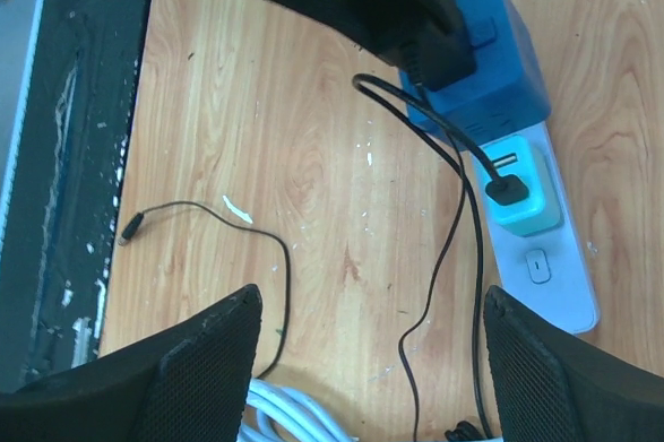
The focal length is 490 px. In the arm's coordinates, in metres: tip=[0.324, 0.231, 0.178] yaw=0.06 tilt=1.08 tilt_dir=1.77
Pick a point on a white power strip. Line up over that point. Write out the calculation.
White power strip: pixel (543, 268)
Where the gripper would land: (443, 315)
Gap right in the image: about 0.059 m
Gap up in the image: about 0.024 m
Image right, in the arm's axes = (cos(yaw), sin(yaw)) = (cos(0.06), sin(0.06)) = (0.998, 0.060)
Image up, in the arm's axes = (-sin(yaw), cos(yaw)) = (-0.060, 0.998)
Move = gap right * image right + gap up * image up = 0.059 * (0.998, 0.060) + 0.024 * (-0.060, 0.998) = (0.057, 0.027) m
New position = tip + move = (0.324, 0.231) + (0.057, 0.027) = (0.381, 0.258) m
Length of the move = sqrt(0.057^2 + 0.027^2) = 0.063 m
Lined up before the move (within 0.02 m)? 0.063 >= 0.02, so no
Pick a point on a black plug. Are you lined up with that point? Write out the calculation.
Black plug: pixel (506, 189)
Where the gripper would land: (443, 315)
Gap right in the image: about 0.041 m
Gap up in the image: about 0.052 m
Image right, in the arm's axes = (cos(yaw), sin(yaw)) = (cos(0.06), sin(0.06)) = (0.998, 0.060)
Image up, in the arm's axes = (-sin(yaw), cos(yaw)) = (-0.060, 0.998)
Move = gap right * image right + gap up * image up = 0.041 * (0.998, 0.060) + 0.052 * (-0.060, 0.998) = (0.038, 0.054) m
New position = tip + move = (0.324, 0.231) + (0.038, 0.054) = (0.362, 0.285) m
Length of the move = sqrt(0.038^2 + 0.054^2) = 0.066 m
Lined up (within 0.02 m)? 0.066 >= 0.02, so no
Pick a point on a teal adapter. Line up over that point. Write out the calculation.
Teal adapter: pixel (533, 215)
Where the gripper would land: (443, 315)
Gap right in the image: about 0.053 m
Gap up in the image: about 0.042 m
Image right, in the arm's axes = (cos(yaw), sin(yaw)) = (cos(0.06), sin(0.06)) = (0.998, 0.060)
Image up, in the arm's axes = (-sin(yaw), cos(yaw)) = (-0.060, 0.998)
Move = gap right * image right + gap up * image up = 0.053 * (0.998, 0.060) + 0.042 * (-0.060, 0.998) = (0.050, 0.045) m
New position = tip + move = (0.324, 0.231) + (0.050, 0.045) = (0.374, 0.276) m
Length of the move = sqrt(0.050^2 + 0.045^2) = 0.067 m
Lined up before the move (within 0.02 m)? 0.067 >= 0.02, so no
